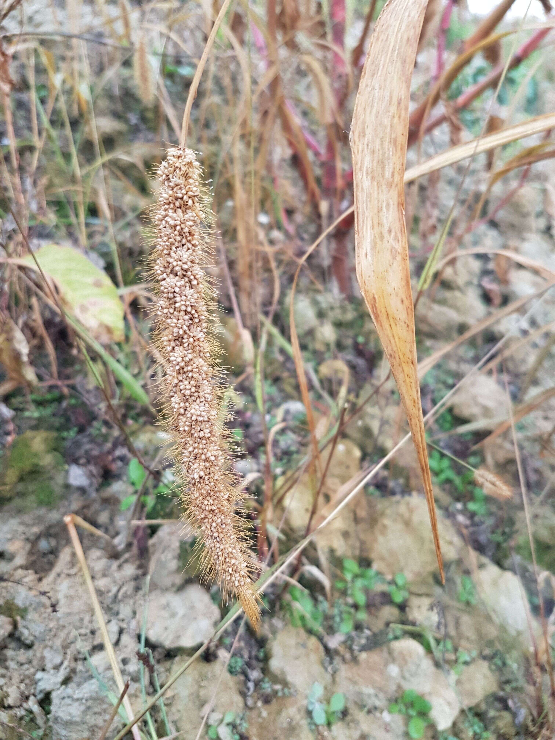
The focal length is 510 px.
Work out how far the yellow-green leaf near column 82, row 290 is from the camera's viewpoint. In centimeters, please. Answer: 22.5
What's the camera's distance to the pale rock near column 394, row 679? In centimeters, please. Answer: 24.4
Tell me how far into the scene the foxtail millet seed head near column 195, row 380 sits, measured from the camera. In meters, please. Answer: 0.161
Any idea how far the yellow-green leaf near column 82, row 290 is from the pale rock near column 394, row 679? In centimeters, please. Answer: 23.3
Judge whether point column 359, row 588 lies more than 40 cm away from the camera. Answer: no
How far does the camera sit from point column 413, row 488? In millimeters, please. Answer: 312
